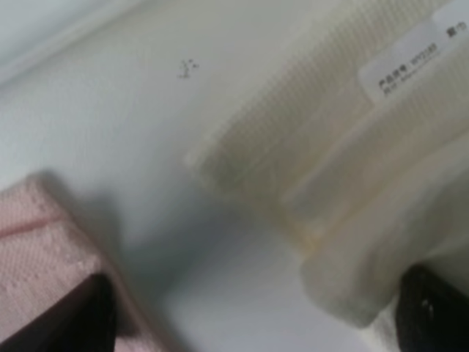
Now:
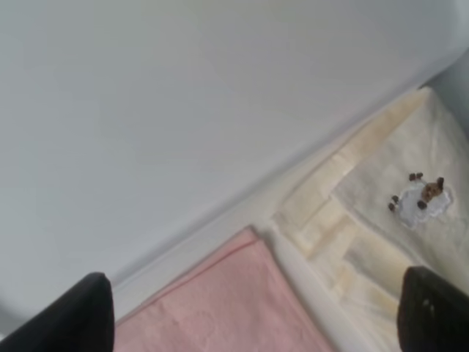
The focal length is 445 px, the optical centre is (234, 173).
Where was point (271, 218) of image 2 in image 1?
[108, 156]
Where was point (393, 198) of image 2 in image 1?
out of view
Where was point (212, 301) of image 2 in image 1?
out of view
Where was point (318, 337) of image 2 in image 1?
out of view
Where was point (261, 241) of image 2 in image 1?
[80, 217]
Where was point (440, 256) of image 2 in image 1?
out of view
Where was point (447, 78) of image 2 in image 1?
out of view
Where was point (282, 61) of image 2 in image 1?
out of view
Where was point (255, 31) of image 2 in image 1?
out of view
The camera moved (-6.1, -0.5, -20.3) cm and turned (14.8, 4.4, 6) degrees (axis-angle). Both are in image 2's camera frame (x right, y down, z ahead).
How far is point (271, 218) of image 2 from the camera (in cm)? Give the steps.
In image 1: (108, 156)
Lens distortion: small
With the camera's turn undone = (108, 156) rotated by (-14.8, -4.4, -6) degrees = (71, 290)
Disparity in x = 71 - 271 = -200 px
Pixels from centre = 71 - 234 = -163 px
Depth = (focal length × move right - pixels from centre × move ahead) / disparity = (445 × (-6.1) - (-163) × (-20.3)) / (-200) = (-2714.5 - 3308.9) / (-200) = -6023.4 / (-200) = 30.1 cm
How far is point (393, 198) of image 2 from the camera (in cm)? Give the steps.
In image 1: out of view, so can't triangulate
Depth by eye ≈ 31.3 cm
